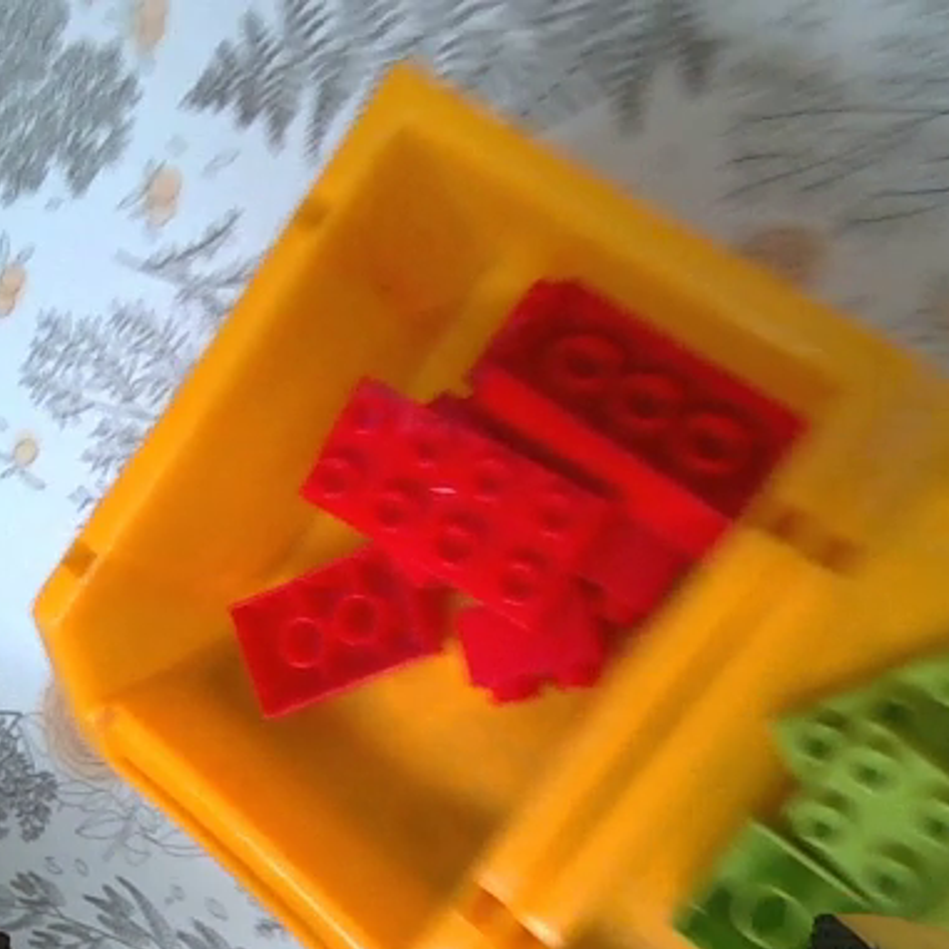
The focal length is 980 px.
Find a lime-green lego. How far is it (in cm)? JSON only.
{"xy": [905, 833], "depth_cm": 20.0}
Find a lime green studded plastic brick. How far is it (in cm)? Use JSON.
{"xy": [750, 920], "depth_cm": 21.3}
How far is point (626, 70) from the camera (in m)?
0.259
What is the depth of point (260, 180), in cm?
29.2
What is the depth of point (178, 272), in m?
0.299
